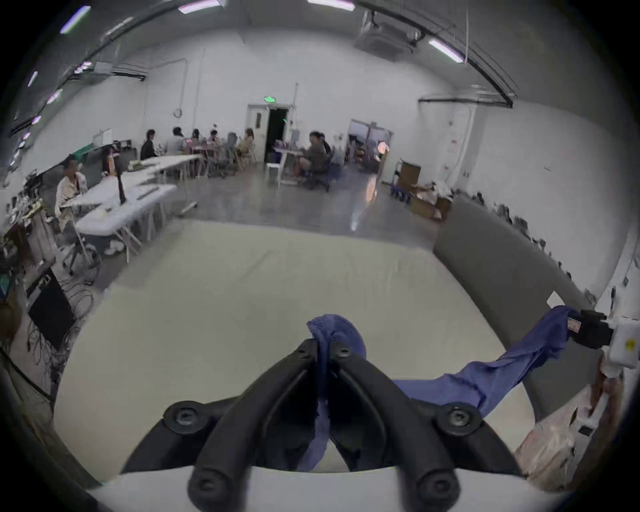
For this image, determine the depth of pixel (470,281).
A: 1.0 meters
B: 0.5 meters
C: 0.2 meters
D: 0.1 meters

A: 1.0 meters

Pixel (419,196) is it farther from camera than pixel (389,96)?
A: No
B: Yes

A: No

Tell me if pixel (404,330) is beyond 2 meters from the camera.
A: No
B: Yes

A: No

